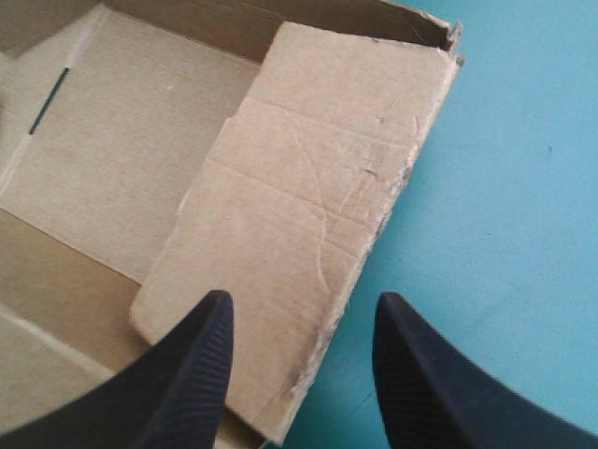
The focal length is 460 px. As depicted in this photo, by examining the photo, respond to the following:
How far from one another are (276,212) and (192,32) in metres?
0.199

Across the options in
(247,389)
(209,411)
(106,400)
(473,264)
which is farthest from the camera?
(473,264)

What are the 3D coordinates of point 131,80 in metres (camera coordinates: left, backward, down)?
(0.128, -0.357, -0.094)

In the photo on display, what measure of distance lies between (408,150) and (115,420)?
16.0 cm

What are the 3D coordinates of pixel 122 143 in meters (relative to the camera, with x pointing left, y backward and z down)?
(0.131, -0.347, -0.044)

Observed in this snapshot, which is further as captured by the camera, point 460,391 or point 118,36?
point 118,36

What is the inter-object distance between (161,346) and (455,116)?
0.890ft

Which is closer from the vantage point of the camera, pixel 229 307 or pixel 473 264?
pixel 229 307

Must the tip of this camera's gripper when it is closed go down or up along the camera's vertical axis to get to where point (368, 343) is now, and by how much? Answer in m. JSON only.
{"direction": "down", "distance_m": 0.056}

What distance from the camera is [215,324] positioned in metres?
0.099

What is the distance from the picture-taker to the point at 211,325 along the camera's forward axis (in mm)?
97

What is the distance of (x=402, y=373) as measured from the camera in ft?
0.310

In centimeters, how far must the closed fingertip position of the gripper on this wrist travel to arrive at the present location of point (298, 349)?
7.7

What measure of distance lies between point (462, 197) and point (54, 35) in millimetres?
325

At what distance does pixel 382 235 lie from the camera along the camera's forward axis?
0.302 m

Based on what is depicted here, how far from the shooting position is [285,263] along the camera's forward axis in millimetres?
205

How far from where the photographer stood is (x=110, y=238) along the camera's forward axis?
13.07 inches

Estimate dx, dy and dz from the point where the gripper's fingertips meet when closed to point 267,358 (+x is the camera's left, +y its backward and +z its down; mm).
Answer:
(14, -75, 34)

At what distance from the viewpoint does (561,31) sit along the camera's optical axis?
1.007 feet

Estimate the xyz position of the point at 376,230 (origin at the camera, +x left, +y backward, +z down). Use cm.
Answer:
(-3.3, -19.5, 1.2)

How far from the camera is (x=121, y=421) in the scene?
0.064 m

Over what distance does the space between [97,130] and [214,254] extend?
0.622 ft

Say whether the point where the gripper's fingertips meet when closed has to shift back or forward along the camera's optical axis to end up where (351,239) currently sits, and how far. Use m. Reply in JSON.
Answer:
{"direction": "forward", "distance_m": 0.075}

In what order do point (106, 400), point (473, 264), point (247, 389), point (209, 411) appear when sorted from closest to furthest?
1. point (106, 400)
2. point (209, 411)
3. point (247, 389)
4. point (473, 264)

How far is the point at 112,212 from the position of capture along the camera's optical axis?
13.25 inches

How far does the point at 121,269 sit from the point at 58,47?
183 millimetres

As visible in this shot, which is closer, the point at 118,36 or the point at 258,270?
the point at 258,270
